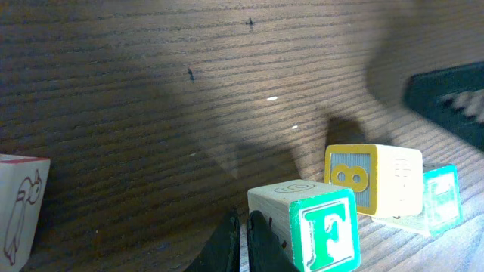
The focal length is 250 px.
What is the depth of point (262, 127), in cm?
11.1
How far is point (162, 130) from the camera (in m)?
0.092
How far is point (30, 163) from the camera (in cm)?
6.0
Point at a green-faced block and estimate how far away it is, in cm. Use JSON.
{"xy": [308, 208], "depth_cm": 8.2}
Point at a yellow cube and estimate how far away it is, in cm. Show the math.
Location: (376, 169)
Edges: (373, 144), (373, 215)
Size in pixels = 215 - 144 = 71 px
Real size ~ 2.9 cm
Distance = focal length * real size / size in pixels = 250 * 2.9 / 71 = 10.2 cm
